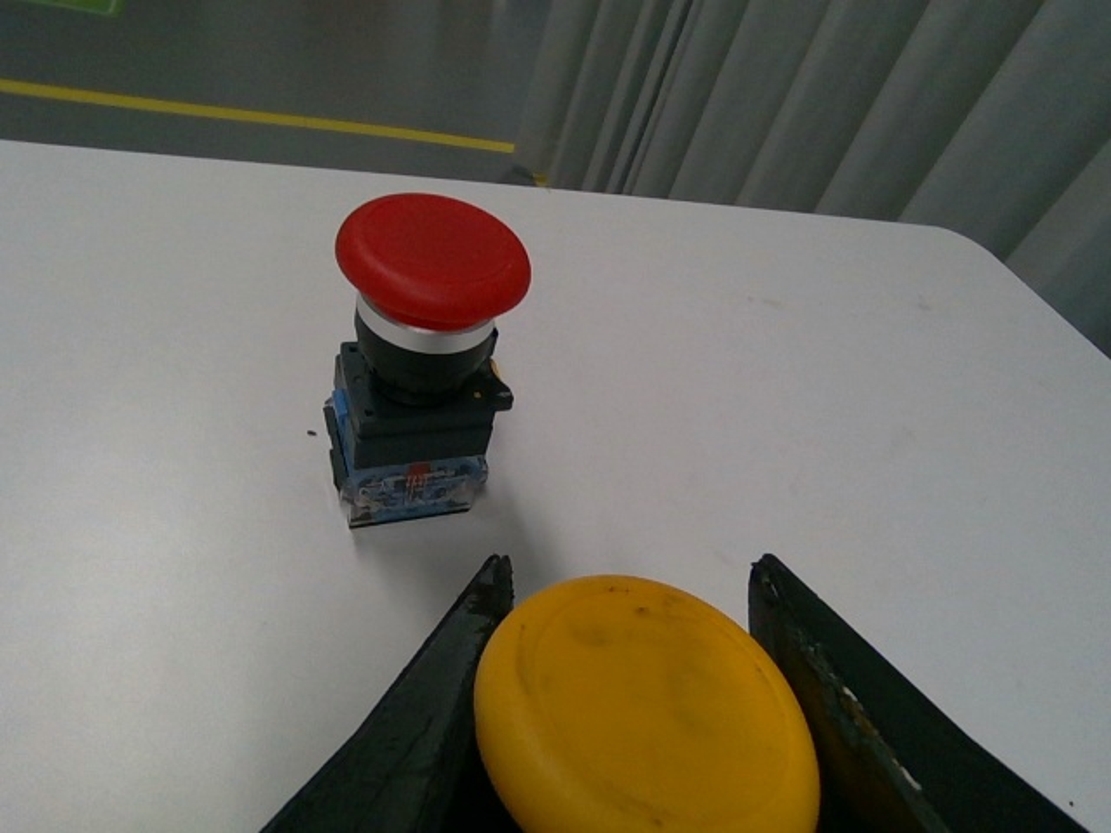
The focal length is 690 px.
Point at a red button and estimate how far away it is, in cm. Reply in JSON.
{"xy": [434, 261], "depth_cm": 12.6}
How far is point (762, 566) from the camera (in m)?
0.09
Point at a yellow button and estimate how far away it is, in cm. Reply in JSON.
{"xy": [634, 712], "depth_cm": 6.9}
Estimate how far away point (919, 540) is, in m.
0.23
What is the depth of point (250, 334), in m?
0.20
